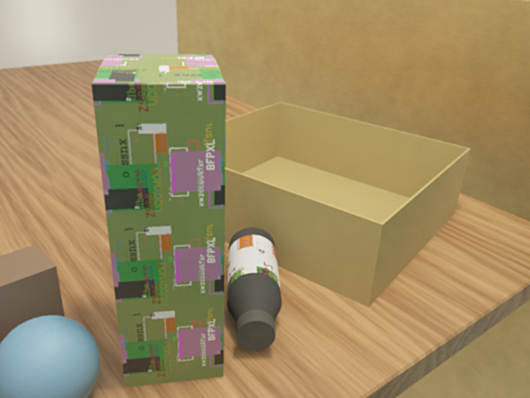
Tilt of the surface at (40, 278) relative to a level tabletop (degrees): 90
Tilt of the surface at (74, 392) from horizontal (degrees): 89
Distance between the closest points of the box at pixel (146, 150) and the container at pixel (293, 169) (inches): 3.6
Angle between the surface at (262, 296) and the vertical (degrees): 63
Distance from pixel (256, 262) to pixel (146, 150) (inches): 7.0
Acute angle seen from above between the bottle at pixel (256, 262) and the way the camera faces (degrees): 4
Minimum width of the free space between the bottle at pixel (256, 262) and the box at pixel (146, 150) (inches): 0.3
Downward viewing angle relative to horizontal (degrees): 27
